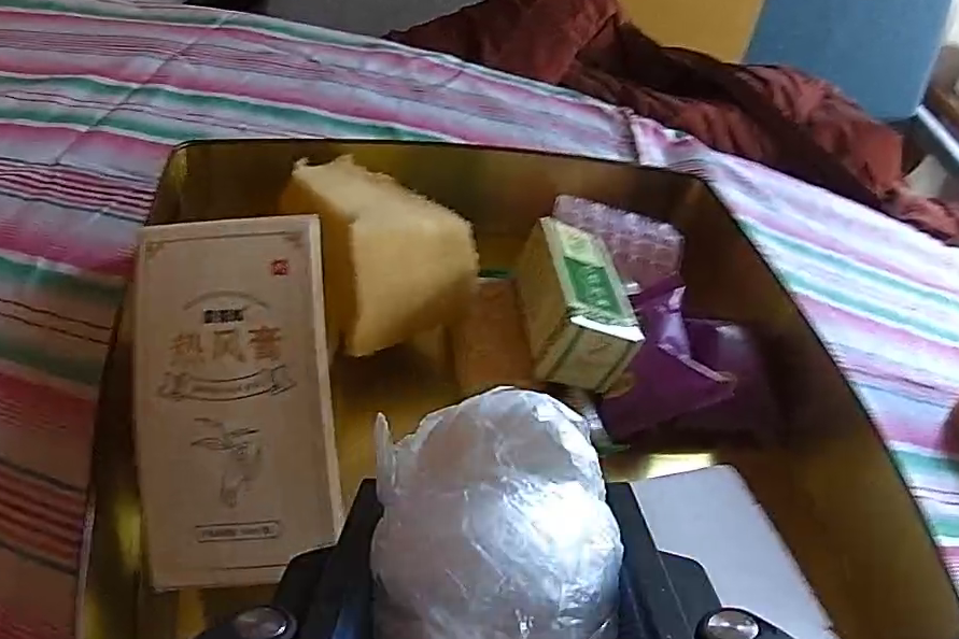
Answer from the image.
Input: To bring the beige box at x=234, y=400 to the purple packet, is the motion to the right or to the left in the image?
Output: right
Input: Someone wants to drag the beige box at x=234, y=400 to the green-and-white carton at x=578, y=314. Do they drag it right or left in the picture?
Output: right
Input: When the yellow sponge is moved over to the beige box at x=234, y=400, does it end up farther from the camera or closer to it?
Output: closer
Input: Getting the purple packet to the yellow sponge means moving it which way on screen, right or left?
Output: left
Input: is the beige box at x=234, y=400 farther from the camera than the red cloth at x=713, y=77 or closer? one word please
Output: closer
